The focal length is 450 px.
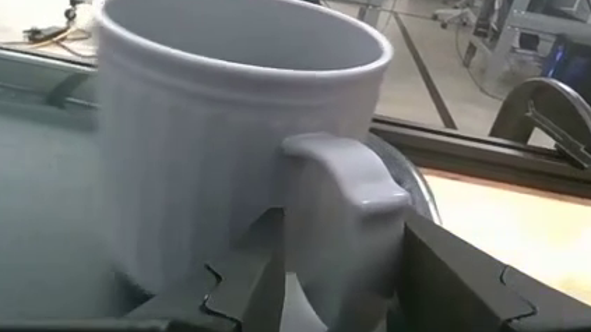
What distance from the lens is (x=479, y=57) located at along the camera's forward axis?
3.363 metres

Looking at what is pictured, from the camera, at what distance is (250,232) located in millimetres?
91

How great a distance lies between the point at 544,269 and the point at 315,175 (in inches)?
6.23

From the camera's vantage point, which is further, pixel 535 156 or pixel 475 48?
pixel 475 48

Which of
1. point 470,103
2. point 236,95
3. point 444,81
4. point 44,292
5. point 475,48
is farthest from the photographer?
point 475,48

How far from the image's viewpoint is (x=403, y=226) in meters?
0.095

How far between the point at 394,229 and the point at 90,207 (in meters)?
0.143

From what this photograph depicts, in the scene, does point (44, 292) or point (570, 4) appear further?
point (570, 4)

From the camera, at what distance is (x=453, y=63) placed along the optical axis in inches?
132.70

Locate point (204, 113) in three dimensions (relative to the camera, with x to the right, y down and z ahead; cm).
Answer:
(-2.1, -1.2, 10.4)

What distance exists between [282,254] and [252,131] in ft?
0.102

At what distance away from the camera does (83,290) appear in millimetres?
153

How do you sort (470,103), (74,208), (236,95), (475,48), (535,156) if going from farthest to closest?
(475,48), (470,103), (535,156), (74,208), (236,95)

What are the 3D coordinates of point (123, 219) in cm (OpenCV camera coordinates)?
(-4.9, 1.5, 13.0)

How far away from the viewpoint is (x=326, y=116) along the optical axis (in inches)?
4.37

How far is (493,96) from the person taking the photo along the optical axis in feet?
9.553

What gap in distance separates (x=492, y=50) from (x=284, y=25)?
3333 millimetres

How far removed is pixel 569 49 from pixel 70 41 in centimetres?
288.4

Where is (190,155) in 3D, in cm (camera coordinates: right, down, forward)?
(-2.5, -0.3, 11.0)

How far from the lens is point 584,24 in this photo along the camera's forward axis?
277.0cm

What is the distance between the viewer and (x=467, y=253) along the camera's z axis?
80 mm

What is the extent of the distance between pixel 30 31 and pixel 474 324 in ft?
9.461

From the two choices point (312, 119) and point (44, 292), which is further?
point (44, 292)
